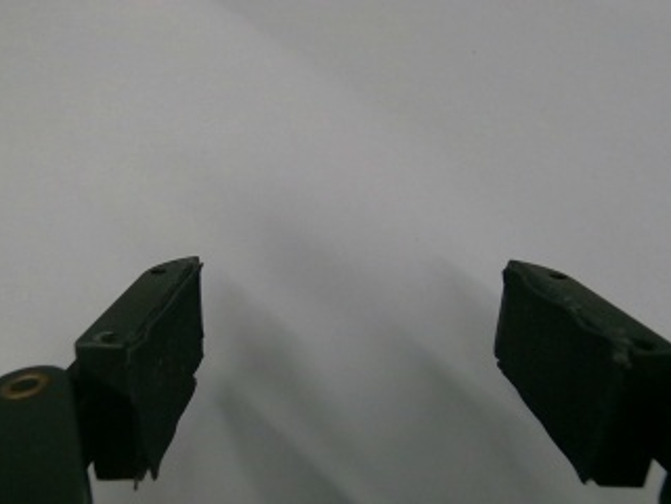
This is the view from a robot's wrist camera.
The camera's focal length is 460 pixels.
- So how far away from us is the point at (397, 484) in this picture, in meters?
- I'd say 0.105 m.
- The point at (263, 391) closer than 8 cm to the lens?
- No
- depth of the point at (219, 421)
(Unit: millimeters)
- Approximately 108 mm.
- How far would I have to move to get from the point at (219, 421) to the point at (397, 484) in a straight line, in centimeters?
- Just about 4.4 cm.
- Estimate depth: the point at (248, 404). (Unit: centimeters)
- About 11.1 cm.
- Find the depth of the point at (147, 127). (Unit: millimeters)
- It's 155 mm away.
